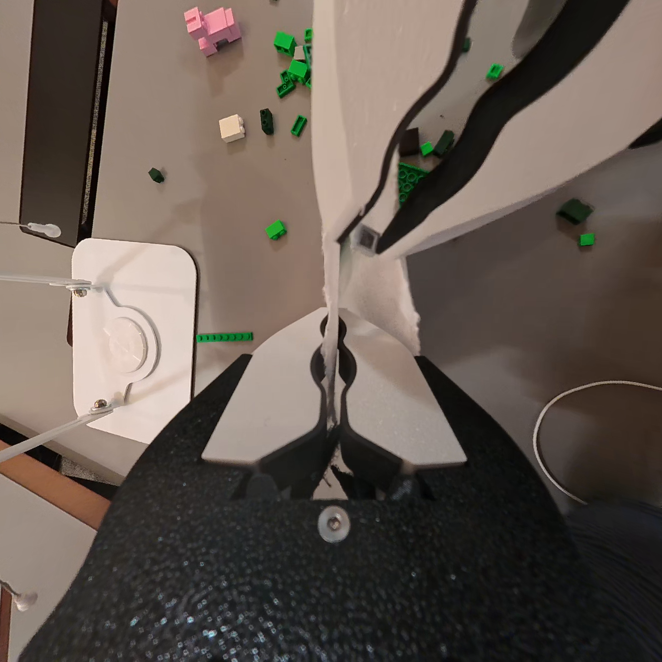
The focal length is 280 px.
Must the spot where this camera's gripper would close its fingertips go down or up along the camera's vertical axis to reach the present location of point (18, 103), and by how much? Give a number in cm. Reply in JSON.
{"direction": "up", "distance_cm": 25.3}

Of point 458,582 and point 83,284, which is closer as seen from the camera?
point 458,582

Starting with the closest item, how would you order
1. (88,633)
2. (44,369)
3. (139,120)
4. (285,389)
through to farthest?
(88,633) → (285,389) → (139,120) → (44,369)

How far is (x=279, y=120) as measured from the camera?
0.25 metres

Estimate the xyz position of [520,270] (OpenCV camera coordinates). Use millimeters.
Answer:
(148, -47, 216)

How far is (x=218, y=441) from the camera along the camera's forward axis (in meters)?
0.07

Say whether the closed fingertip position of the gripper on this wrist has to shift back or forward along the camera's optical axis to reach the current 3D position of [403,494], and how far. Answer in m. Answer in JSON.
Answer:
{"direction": "back", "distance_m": 0.087}

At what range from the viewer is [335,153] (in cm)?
6.0

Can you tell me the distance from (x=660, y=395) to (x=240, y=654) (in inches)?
11.84

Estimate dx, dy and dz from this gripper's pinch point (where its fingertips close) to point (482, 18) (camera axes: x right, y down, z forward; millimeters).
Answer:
(111, -221, 61)

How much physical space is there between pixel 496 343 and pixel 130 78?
43.4cm

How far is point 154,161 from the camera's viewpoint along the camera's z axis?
286mm

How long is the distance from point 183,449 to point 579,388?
0.27 meters

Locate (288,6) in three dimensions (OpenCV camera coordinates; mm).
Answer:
(-36, -278, 238)

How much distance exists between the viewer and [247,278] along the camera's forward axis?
0.28 m

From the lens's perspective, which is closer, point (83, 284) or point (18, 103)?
point (83, 284)

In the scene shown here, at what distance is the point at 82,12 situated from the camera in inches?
11.29

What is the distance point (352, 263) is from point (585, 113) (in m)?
0.08

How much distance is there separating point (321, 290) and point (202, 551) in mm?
225

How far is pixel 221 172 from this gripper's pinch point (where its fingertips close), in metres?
0.22

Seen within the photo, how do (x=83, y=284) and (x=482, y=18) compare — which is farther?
(x=83, y=284)

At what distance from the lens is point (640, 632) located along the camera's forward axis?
0.12 meters

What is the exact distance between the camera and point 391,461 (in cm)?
6.5

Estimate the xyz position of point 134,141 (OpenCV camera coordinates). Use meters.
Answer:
(-0.205, -0.198, 0.289)

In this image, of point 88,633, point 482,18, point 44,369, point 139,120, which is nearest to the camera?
point 88,633

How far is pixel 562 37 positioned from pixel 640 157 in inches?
9.09

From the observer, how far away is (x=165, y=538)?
0.157 ft
